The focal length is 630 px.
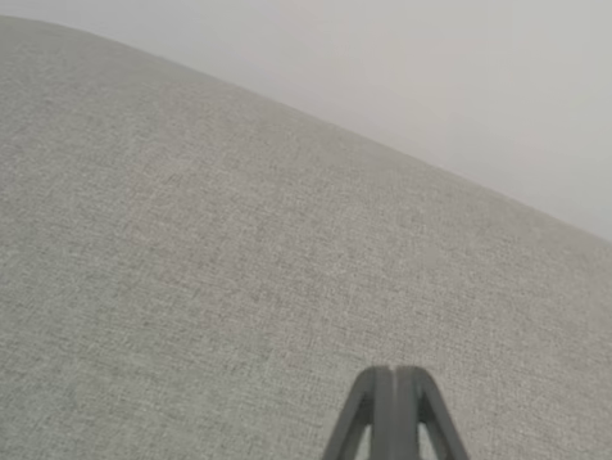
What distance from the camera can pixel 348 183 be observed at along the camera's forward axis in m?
0.39

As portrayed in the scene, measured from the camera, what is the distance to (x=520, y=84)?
2.066 feet

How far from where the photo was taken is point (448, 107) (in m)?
0.66

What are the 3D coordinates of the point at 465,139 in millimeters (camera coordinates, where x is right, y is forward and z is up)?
(168, 667, 96)

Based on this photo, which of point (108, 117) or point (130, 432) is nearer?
point (130, 432)

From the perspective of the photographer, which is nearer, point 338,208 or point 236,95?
point 338,208

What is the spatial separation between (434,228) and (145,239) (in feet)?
0.55

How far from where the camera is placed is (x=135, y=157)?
352mm

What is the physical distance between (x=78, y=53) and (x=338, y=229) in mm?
237

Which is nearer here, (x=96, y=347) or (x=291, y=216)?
(x=96, y=347)

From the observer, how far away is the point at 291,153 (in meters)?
0.41

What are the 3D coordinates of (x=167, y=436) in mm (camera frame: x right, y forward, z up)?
(-46, 210, -68)

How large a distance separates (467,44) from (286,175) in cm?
33.4

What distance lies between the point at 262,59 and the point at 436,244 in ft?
1.26

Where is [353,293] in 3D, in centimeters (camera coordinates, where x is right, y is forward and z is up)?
(2.2, 29.6, -3.0)

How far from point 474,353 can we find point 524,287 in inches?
3.20

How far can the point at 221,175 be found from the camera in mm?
358

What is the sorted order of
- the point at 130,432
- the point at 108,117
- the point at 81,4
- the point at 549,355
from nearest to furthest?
1. the point at 130,432
2. the point at 549,355
3. the point at 108,117
4. the point at 81,4

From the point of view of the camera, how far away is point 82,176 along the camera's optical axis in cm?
32.5

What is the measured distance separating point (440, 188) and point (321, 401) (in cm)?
23.7

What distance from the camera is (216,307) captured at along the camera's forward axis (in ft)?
0.87

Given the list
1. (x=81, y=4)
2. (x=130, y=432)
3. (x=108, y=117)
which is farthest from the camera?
(x=81, y=4)

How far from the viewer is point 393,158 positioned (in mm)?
461
